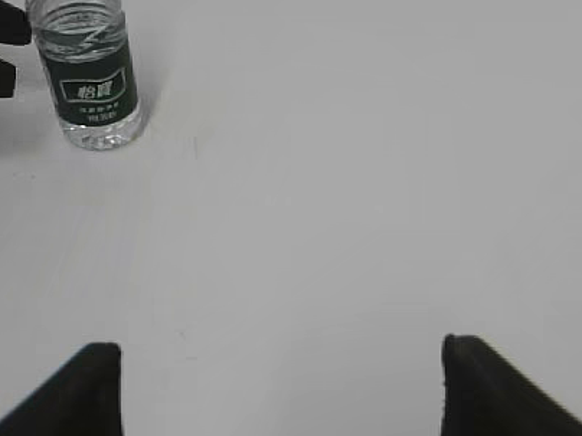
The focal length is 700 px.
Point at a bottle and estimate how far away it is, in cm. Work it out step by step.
Position in the image: (77, 16)
Opposite edges: (38, 47), (124, 26)
Span in the image = √((124 - 38)² + (47 - 26)²) = 89 px
Actual span ≈ 5.4 cm
Distance = focal length × actual span / span in the image = 700 × 5.4 / 89 = 42.5 cm
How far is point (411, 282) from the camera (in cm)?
43.7
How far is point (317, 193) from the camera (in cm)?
48.3
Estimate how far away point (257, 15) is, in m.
0.62
